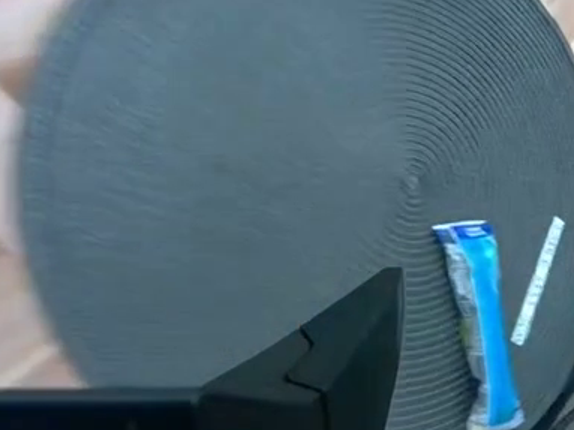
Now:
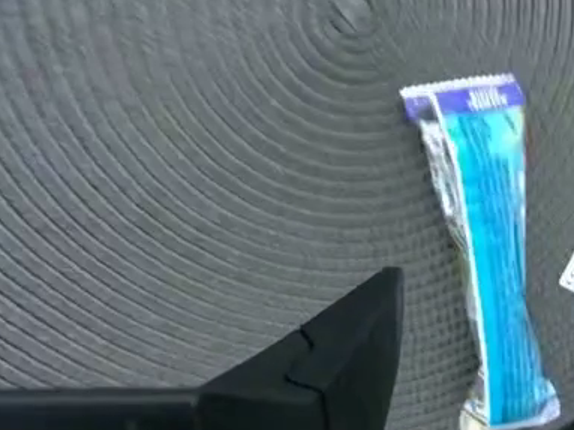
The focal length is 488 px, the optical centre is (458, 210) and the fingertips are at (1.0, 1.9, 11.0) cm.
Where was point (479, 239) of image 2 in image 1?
[481, 304]
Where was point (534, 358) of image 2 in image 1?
[509, 381]
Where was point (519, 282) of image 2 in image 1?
[499, 332]
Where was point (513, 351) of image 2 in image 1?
[500, 375]
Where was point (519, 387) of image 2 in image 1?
[503, 400]
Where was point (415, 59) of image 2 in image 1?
[440, 210]
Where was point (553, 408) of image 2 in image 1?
[520, 416]
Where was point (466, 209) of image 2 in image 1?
[475, 288]
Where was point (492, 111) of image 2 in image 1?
[480, 237]
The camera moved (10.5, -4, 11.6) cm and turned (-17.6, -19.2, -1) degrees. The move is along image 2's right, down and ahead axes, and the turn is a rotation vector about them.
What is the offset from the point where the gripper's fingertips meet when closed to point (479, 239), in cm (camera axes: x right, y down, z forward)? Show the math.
In image 1: (481, 304)
Lens distortion: small
Without the rotation = (481, 304) rotated by (17.6, 19.2, 1) degrees = (654, 155)
Parallax in x = 654 - 479 = 175 px
Pixels from centre = 654 - 458 = 196 px
Depth = (focal length * move right - pixels from centre * move ahead) / parallax = (488 * 10.5 - 196 * 11.6) / 175 = (5124 - 2273.6) / 175 = 2850.4 / 175 = 16.3 cm
Right of the camera = (x - centre x) * depth / focal length = (479 - 458) * 16.3 / 488 = 0.7 cm
Down from the camera = (y - centre y) * depth / focal length = (239 - 210) * 16.3 / 488 = 1.0 cm
Offset = (right, down, depth) - fingertips = (0.7, 1.0, 16.3) - (1.0, 1.9, 11.0) = (-0.3, -0.9, 5.3) cm
Between the fingers? no
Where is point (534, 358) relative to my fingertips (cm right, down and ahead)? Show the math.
In image 1: (509, 381)
Lens distortion: small
Without the rotation = (509, 381) rotated by (17.6, 19.2, 1) degrees = (678, 234)
Parallax in x = 678 - 534 = 144 px
Pixels from centre = 678 - 458 = 220 px
Depth = (focal length * move right - pixels from centre * move ahead) / parallax = (488 * 10.5 - 220 * 11.6) / 144 = (5124 - 2552) / 144 = 2572 / 144 = 17.9 cm
Right of the camera = (x - centre x) * depth / focal length = (534 - 458) * 17.9 / 488 = 2.8 cm
Down from the camera = (y - centre y) * depth / focal length = (358 - 210) * 17.9 / 488 = 5.4 cm
Offset = (right, down, depth) - fingertips = (2.8, 5.4, 17.9) - (1.0, 1.9, 11.0) = (1.8, 3.5, 6.9) cm
Between the fingers? no
